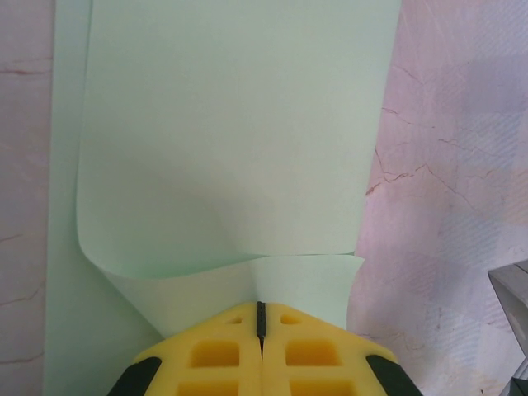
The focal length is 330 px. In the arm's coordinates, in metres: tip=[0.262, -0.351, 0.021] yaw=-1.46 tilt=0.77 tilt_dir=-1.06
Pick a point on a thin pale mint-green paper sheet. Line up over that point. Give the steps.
Thin pale mint-green paper sheet: pixel (140, 251)
Going straight down, the gripper lands at: (255, 317)
Gap right in the image ≈ -0.031 m
Gap up in the image ≈ 0.028 m
Image right, in the arm's axes = (cos(yaw), sin(yaw)) = (cos(-1.46), sin(-1.46)) = (0.111, -0.994)
Image up, in the arm's axes = (-sin(yaw), cos(yaw)) = (0.994, 0.111)
Move = gap right · image right + gap up · image up = -0.031 · (0.111, -0.994) + 0.028 · (0.994, 0.111) = (0.024, 0.034) m
Target = tip + move = (0.262, -0.351) + (0.024, 0.034) = (0.286, -0.317) m
Distance to move = √(0.024² + 0.034²) = 0.042 m
Lined up already (within 0.02 m)? 0.042 ≥ 0.02, so no
